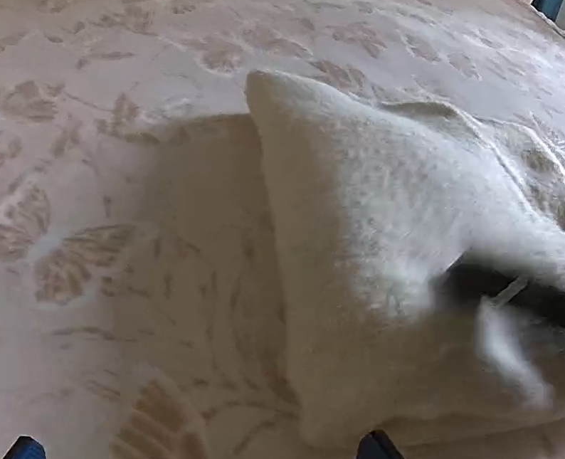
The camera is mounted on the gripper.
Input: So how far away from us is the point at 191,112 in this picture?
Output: 34.5 cm
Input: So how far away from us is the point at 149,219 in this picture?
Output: 26.0 cm
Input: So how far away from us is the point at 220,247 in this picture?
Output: 25.5 cm
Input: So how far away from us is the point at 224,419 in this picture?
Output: 18.5 cm
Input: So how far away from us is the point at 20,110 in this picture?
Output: 32.9 cm
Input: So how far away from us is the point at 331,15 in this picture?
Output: 58.0 cm
